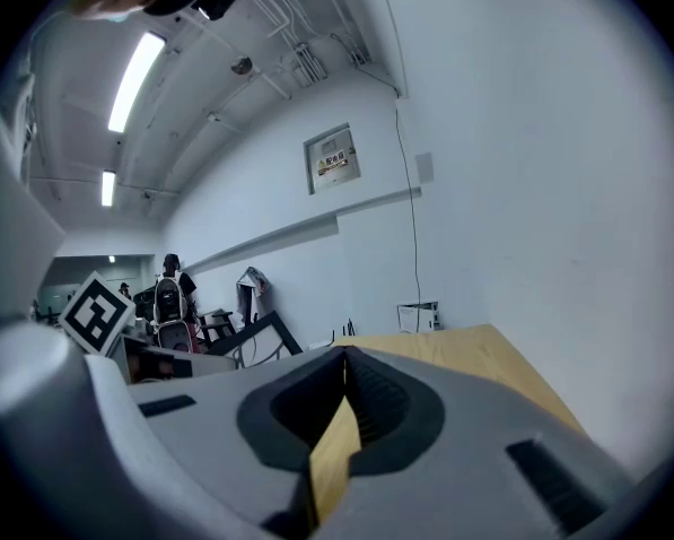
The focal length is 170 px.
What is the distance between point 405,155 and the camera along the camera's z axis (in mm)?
972

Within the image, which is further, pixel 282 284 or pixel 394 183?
pixel 282 284

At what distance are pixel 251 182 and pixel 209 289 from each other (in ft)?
5.77

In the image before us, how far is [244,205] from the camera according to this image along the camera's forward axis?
5.481ft

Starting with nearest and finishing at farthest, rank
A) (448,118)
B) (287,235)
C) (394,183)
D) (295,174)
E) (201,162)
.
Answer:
(448,118) → (394,183) → (295,174) → (287,235) → (201,162)

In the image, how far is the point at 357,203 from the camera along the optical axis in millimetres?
1169

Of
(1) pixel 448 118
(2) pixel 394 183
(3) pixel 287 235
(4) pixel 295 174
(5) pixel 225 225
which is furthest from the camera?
(5) pixel 225 225

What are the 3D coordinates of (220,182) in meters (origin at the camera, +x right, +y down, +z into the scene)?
(-1.557, -1.146, 1.874)

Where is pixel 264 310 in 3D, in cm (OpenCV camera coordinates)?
(-79.8, 44.4, 179.1)

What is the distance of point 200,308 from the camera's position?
246.4cm

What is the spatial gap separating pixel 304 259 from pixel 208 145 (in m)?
2.32

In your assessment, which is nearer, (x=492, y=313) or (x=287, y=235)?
(x=492, y=313)

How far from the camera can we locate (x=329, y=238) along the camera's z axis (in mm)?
1417

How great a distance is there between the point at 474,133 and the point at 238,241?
2.04 m

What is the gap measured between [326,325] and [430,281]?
0.94 metres

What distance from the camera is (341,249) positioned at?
1376 millimetres

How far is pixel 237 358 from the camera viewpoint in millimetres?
193

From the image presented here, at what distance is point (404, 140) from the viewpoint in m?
0.95

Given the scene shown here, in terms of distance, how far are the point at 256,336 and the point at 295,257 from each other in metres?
1.39

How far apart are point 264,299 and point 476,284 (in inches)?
72.19

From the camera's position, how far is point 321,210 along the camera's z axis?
1.29 metres

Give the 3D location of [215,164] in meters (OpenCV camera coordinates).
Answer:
(-1.797, -1.518, 1.948)

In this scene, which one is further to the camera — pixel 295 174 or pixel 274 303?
pixel 274 303
